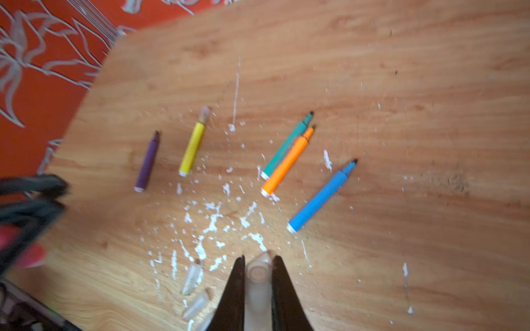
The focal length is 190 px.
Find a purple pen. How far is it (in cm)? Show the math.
Pixel: (148, 162)
Edge pixels: (138, 192), (159, 131)
Apparent span = sqrt((159 - 138)^2 + (192 - 131)^2) = 65 px
True span ≈ 12.6 cm
Distance = focal length * true span / apparent span = 190 * 12.6 / 65 = 36.8 cm
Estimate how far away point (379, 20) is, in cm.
31.6
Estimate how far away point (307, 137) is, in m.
0.28
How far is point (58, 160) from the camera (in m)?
0.51
